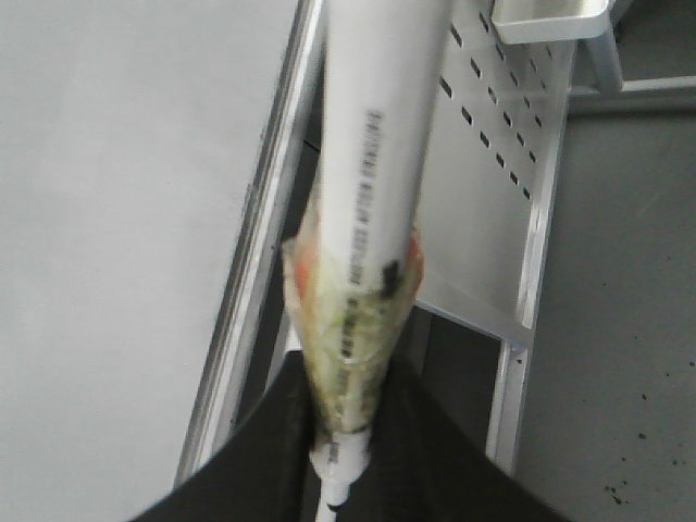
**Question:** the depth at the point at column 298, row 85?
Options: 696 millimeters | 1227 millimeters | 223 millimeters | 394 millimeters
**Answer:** 223 millimeters

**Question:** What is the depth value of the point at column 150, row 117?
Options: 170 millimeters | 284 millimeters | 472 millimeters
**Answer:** 170 millimeters

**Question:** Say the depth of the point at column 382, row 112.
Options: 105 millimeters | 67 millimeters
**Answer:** 67 millimeters

